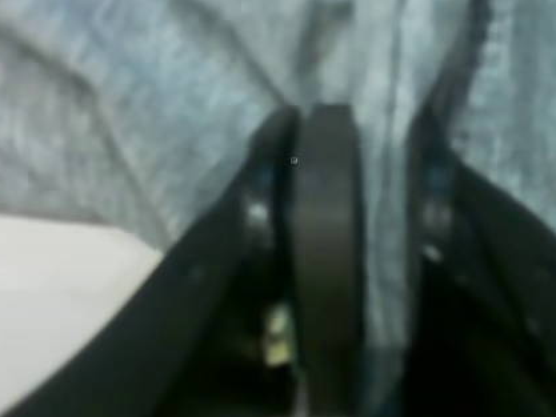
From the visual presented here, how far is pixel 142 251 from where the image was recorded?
122mm

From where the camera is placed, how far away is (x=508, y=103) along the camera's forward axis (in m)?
0.102

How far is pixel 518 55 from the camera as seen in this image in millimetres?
103

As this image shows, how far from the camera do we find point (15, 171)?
129mm

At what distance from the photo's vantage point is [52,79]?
0.127 metres

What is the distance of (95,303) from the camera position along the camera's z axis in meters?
0.127

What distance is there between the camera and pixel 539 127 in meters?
0.101
